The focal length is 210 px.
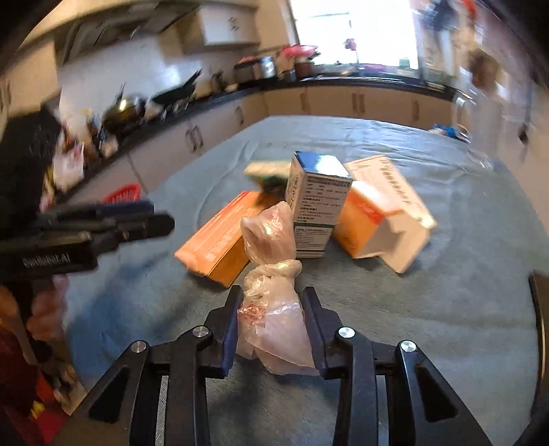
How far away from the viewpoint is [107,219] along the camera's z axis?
0.103 meters

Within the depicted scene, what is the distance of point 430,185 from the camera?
22.1 cm

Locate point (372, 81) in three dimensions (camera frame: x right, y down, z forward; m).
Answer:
(0.647, -0.989, 0.943)

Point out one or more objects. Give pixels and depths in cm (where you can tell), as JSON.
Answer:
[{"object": "flat orange box", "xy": [220, 240], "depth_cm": 17.8}, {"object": "knotted clear plastic bag", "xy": [275, 302]}]

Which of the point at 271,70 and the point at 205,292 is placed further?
the point at 271,70

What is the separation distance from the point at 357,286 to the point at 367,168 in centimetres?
13.2

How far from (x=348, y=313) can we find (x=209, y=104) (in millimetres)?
1291

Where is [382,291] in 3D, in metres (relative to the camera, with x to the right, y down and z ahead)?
(0.085, 0.042, 0.141)

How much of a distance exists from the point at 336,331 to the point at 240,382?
0.080m

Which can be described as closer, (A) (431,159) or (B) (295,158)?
(B) (295,158)

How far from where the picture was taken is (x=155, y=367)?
0.061 m

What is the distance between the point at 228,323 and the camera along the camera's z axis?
0.283 ft

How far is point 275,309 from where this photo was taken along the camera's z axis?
99 millimetres

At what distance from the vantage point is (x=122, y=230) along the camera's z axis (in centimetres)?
10.9

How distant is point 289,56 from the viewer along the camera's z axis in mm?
1318

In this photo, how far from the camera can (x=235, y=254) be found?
0.175 metres

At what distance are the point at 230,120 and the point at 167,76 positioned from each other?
0.746m

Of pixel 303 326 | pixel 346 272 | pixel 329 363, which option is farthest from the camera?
pixel 346 272
